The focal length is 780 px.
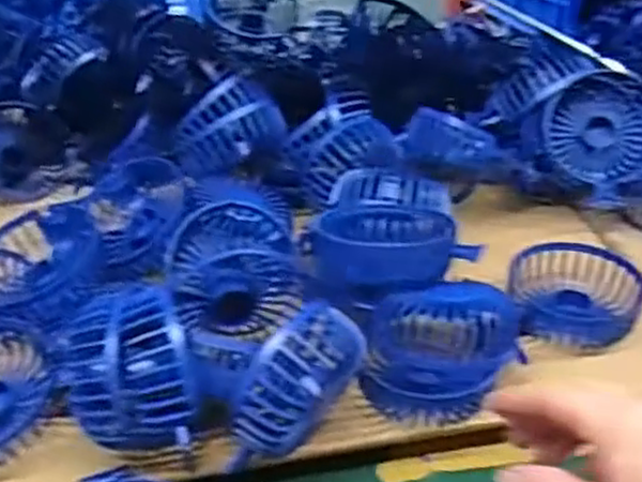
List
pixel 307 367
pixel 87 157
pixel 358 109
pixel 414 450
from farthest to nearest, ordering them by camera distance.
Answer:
1. pixel 87 157
2. pixel 358 109
3. pixel 414 450
4. pixel 307 367

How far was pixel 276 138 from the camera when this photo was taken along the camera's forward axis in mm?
623

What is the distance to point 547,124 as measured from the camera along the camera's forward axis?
0.628m

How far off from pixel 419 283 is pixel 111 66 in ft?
1.412

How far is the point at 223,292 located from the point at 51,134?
34.5 cm

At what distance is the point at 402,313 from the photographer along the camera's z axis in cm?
50.9

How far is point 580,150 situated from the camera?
63.9 centimetres

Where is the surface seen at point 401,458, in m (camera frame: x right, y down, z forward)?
(0.047, 0.128, 0.457)

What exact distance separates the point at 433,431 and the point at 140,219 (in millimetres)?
258

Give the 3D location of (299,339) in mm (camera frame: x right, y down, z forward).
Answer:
(-11, 50, 399)

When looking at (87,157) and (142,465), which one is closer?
(142,465)

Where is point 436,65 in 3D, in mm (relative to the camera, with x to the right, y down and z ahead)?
(113, -171, 766)

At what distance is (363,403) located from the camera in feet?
1.519

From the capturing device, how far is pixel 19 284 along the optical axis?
20.23 inches

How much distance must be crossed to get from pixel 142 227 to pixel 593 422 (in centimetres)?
35.1

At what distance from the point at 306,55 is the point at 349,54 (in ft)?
0.192

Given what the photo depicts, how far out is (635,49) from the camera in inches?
29.95

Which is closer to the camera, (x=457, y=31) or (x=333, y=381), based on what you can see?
(x=333, y=381)

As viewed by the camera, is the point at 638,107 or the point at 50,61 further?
the point at 50,61

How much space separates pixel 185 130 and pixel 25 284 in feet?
0.535

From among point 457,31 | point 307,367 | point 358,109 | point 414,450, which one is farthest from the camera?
point 457,31

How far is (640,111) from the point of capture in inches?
25.16

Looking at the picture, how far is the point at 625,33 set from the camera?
790mm
